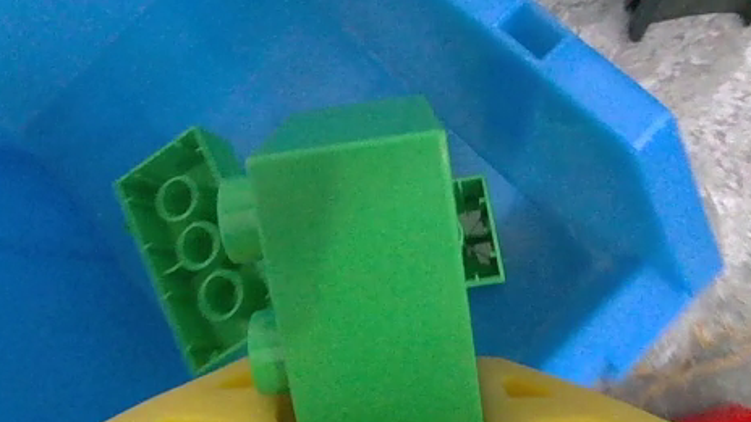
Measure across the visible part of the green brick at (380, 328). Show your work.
Physical span ≈ 2.0 cm
Endpoints: (278, 344), (470, 316)
Span in the image = √((470 − 278)² + (344 − 316)²) = 194 px
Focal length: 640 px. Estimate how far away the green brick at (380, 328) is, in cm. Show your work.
Depth = focal length × physical span ÷ span in the image = 640 × 2.0 ÷ 194 = 6.6 cm
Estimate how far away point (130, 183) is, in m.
0.190
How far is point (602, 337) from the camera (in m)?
0.164
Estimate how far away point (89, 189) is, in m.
0.258
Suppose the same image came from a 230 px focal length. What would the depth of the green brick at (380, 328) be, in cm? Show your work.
Depth = focal length × physical span ÷ span in the image = 230 × 2.0 ÷ 194 = 2.4 cm
